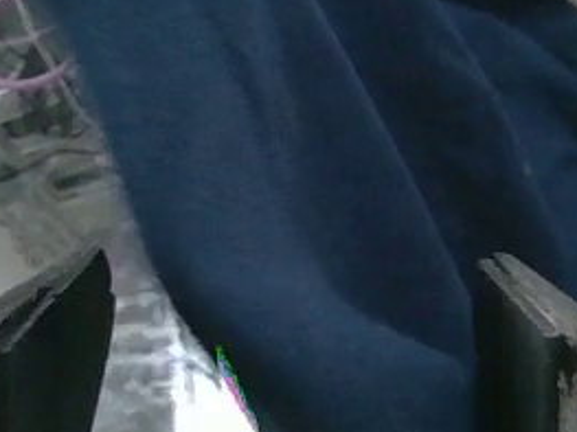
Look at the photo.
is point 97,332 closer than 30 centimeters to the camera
yes
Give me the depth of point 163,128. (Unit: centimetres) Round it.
approximately 11 centimeters
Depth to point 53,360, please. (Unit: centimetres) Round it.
approximately 12 centimeters
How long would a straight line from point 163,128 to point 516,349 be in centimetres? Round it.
approximately 6 centimeters
